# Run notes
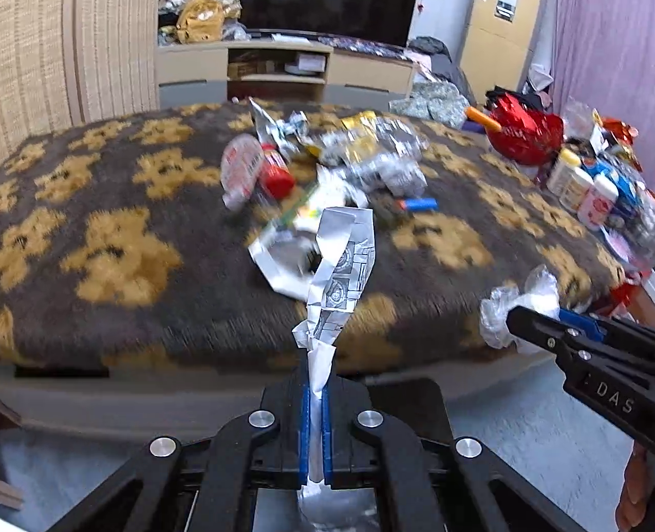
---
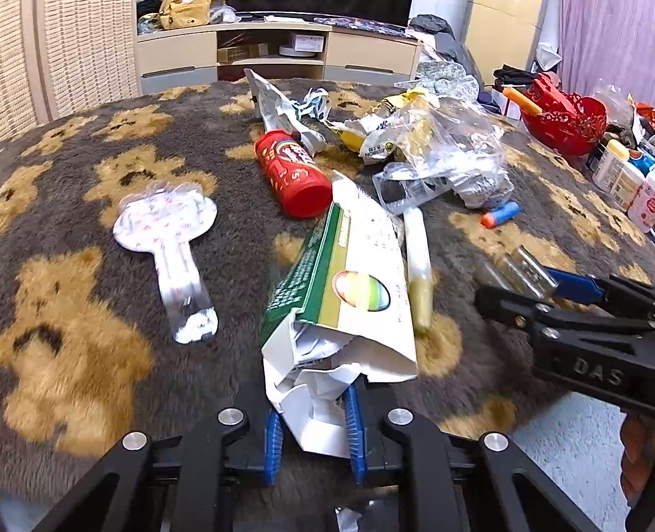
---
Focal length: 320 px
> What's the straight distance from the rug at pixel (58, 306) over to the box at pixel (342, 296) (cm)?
approx. 15.9 cm
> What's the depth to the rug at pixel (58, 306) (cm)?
approx. 12.9 cm
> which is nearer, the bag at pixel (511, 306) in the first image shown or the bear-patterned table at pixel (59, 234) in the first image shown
the bag
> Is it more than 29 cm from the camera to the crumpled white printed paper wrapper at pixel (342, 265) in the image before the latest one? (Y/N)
N
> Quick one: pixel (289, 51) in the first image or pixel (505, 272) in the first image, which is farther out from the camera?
pixel (289, 51) in the first image
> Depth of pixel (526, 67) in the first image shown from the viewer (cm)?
approx. 144.0 cm
